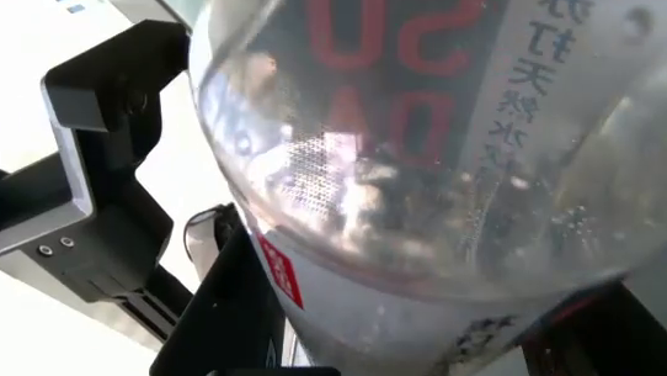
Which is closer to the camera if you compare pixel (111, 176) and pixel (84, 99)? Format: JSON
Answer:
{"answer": "pixel (84, 99)"}
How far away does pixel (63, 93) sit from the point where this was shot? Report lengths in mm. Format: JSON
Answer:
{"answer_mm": 183}
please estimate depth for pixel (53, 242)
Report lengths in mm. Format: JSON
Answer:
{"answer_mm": 259}
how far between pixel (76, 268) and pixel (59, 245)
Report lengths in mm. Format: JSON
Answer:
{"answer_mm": 24}
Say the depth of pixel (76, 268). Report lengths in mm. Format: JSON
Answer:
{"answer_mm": 279}
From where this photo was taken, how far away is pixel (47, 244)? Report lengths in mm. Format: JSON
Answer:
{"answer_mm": 260}
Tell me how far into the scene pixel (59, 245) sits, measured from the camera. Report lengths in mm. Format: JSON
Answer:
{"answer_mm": 262}
